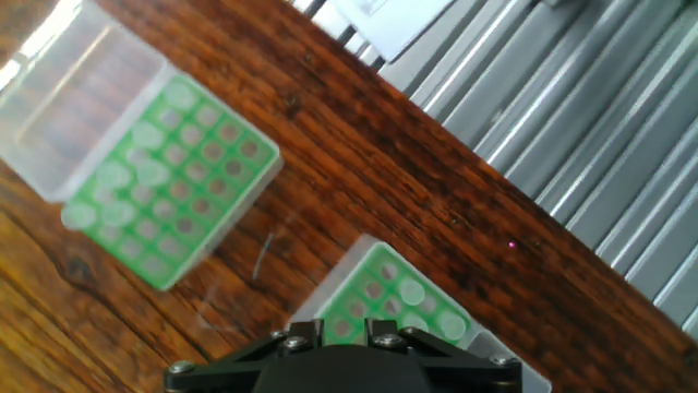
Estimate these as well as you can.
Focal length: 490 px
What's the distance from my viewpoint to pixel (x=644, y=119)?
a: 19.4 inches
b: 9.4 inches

a

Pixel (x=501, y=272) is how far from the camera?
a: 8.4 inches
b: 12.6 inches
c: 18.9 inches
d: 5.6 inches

c

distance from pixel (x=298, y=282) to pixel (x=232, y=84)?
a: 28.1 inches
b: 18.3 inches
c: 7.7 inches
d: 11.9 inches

c

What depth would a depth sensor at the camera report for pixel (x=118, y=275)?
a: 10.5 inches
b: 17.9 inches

b

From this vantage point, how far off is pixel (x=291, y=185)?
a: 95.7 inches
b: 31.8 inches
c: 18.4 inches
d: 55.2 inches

c

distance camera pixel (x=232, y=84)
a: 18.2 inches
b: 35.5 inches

a

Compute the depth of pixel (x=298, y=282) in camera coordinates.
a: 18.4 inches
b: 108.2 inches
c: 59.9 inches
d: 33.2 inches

a

